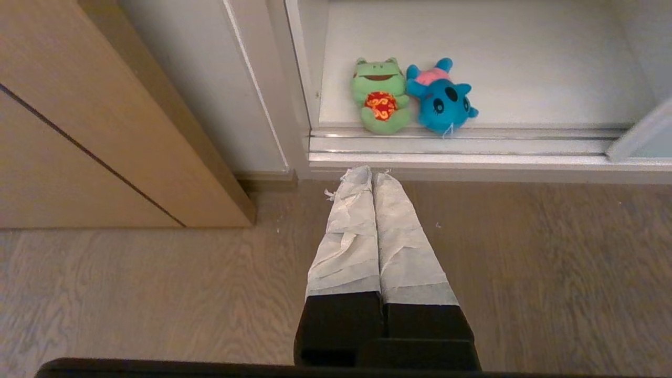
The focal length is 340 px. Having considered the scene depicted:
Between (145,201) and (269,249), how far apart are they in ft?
0.87

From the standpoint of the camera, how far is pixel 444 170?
78.0cm

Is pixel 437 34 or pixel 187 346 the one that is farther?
pixel 437 34

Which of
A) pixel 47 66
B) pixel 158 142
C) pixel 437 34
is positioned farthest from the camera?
pixel 437 34

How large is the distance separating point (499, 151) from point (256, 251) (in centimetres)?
58.0

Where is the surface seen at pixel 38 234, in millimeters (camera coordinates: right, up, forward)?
(-721, -98, 821)

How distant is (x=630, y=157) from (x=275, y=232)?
791mm

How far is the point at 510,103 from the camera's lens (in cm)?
79.6

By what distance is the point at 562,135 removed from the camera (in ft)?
2.49

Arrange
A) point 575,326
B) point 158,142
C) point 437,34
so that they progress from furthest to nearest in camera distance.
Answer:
point 437,34
point 575,326
point 158,142

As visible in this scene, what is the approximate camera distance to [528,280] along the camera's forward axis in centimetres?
69.9

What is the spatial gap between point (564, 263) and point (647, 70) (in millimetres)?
522

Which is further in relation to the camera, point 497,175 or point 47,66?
point 497,175

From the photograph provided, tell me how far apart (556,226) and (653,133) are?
244 mm

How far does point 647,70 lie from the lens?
0.81 meters

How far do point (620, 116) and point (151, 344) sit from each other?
3.720ft

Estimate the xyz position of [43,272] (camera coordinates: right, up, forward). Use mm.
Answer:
(-672, -181, 778)

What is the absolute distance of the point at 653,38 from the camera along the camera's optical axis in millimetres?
796

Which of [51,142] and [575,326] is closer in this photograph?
[51,142]

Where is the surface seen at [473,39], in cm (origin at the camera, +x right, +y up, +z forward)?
(35.9, 40.5, 88.8)

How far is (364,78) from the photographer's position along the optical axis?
74.8 centimetres

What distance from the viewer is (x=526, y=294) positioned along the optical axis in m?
0.69

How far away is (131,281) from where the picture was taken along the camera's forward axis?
0.75 m
